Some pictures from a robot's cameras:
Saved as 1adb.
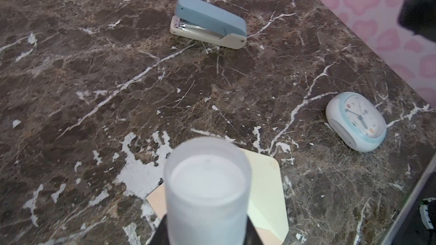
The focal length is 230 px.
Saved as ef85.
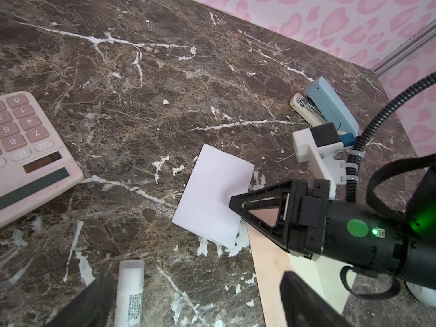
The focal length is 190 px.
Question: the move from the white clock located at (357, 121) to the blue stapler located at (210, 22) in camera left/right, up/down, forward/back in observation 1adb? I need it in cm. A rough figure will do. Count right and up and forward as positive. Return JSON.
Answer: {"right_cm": -26, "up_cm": 17, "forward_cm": 2}

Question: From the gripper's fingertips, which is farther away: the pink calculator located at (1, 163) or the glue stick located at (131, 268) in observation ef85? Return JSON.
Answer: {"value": "pink calculator"}

